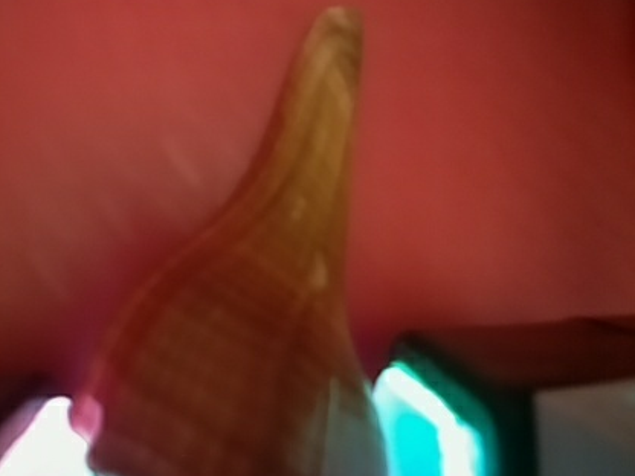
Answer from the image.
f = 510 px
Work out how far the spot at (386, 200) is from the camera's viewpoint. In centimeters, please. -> From where the picture was taken, the spot at (386, 200) is about 7.1 cm away.
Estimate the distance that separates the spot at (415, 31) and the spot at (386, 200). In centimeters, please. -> The direct distance between the spot at (415, 31) and the spot at (386, 200) works out to 2.4 cm.
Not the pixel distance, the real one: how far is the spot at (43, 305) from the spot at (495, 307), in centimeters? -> In the real scene, the spot at (43, 305) and the spot at (495, 307) are separated by 6.2 cm, point to point.
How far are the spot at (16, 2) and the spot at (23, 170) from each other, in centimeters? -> The spot at (16, 2) and the spot at (23, 170) sit about 2.3 cm from each other.
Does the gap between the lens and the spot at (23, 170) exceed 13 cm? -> nope
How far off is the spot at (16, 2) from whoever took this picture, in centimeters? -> The z-distance from the camera to the spot at (16, 2) is 6.0 cm.
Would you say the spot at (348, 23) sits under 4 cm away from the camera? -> nope
